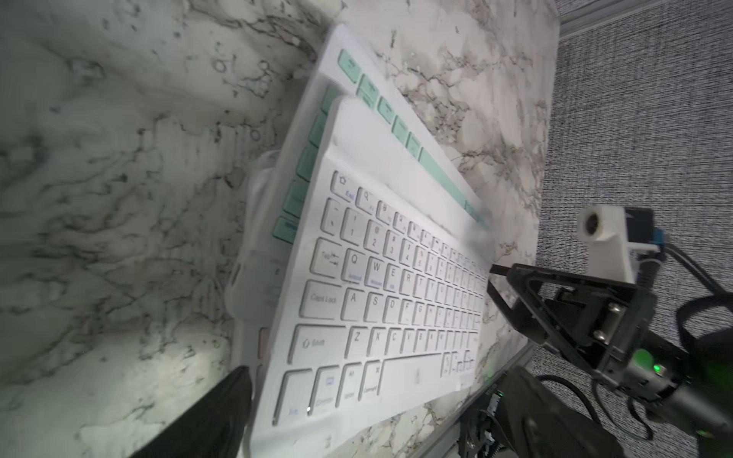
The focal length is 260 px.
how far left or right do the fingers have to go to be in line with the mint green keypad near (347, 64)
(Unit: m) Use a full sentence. Seen from the wrist camera, the mint green keypad near (347, 64) is offset from the fingertips by 0.013 m to the left.
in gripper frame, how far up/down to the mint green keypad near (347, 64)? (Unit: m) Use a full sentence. For the arm to point straight at the mint green keypad near (347, 64), its up/down shift in the tool frame is 0.101 m up.
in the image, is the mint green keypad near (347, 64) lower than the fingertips No.
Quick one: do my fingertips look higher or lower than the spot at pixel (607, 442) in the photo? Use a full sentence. In the photo, the fingertips appear higher than the spot at pixel (607, 442).
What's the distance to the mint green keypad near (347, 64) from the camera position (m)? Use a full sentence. The z-distance from the camera to the mint green keypad near (347, 64) is 0.125 m.
